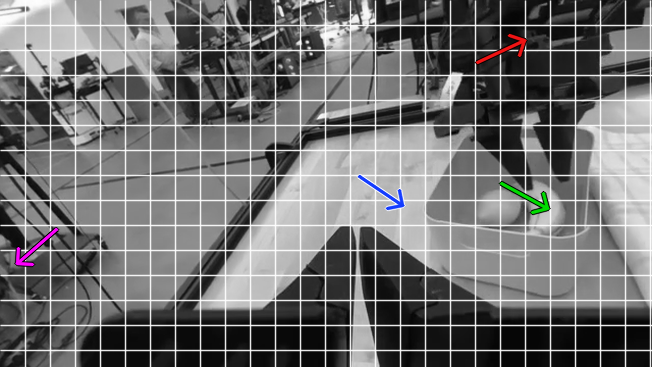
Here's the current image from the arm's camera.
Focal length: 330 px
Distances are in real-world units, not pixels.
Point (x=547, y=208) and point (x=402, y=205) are 0.6 ft apart.
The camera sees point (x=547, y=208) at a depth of 1.1 ft.
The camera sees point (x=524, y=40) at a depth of 1.0 ft.
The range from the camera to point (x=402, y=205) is 1.6 ft.
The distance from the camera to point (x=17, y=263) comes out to 7.8 ft.
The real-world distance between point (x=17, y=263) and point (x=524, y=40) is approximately 10.8 ft.
